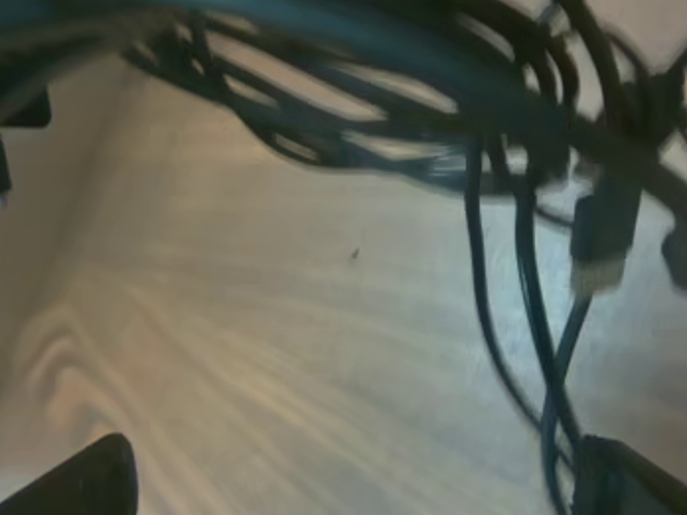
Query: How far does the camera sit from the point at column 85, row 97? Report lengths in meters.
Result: It's roughly 0.797 m from the lens.
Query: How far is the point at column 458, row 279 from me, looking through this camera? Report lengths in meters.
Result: About 0.287 m from the camera.
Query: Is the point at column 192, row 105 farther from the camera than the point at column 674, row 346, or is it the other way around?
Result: the point at column 192, row 105
